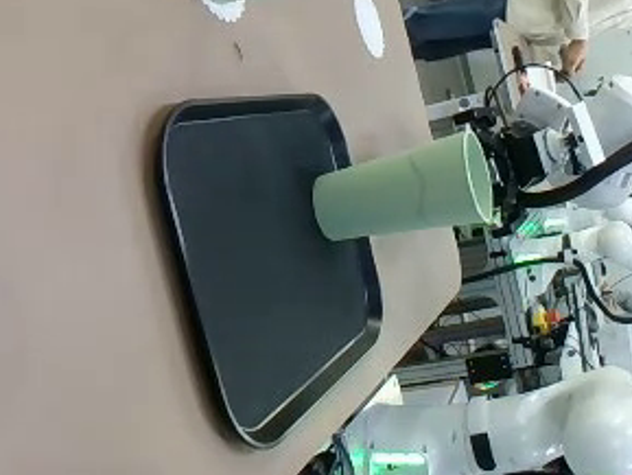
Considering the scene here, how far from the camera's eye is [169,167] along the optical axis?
0.542 m

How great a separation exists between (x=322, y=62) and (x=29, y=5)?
0.464 meters

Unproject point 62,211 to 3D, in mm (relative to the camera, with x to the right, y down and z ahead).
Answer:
(-145, -15, 437)

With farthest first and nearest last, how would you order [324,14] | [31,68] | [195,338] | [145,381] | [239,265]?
[324,14]
[239,265]
[195,338]
[145,381]
[31,68]

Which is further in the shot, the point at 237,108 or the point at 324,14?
the point at 324,14

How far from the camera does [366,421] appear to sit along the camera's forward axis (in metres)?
1.121

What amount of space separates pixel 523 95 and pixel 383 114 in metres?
0.200

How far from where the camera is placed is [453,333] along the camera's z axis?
2645 mm

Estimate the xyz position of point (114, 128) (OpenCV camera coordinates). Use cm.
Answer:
(-12.9, -7.0, 49.5)

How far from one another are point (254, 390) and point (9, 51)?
0.311 metres

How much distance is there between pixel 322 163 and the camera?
2.623 feet

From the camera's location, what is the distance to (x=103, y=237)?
46.8 cm

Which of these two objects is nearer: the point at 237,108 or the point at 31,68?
the point at 31,68

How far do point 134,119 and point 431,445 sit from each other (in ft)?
2.307

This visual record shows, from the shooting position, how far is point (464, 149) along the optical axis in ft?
2.270

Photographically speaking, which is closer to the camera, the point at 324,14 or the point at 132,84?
the point at 132,84

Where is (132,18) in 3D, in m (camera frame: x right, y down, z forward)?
(-0.130, -0.153, 0.533)

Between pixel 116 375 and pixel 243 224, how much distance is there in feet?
0.667

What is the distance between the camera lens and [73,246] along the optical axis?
44.2 centimetres

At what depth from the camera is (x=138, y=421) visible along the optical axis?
1.525ft

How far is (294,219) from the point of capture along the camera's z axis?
71.2 cm

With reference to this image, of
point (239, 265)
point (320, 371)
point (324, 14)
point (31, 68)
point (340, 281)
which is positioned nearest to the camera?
point (31, 68)

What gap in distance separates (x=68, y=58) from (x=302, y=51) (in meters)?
0.383
